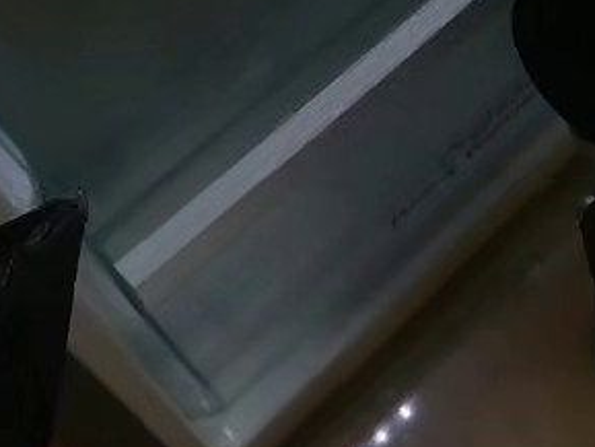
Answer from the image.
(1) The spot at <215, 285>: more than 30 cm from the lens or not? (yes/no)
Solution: yes
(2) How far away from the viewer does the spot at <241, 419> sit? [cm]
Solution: It's 57.9 cm away.
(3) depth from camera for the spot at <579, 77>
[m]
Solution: The camera is 0.389 m from the spot at <579, 77>.
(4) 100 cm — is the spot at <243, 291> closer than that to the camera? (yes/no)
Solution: yes
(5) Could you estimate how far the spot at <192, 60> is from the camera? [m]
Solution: I'd estimate 0.423 m.
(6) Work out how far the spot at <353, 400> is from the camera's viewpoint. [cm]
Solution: Close to 65.1 cm.
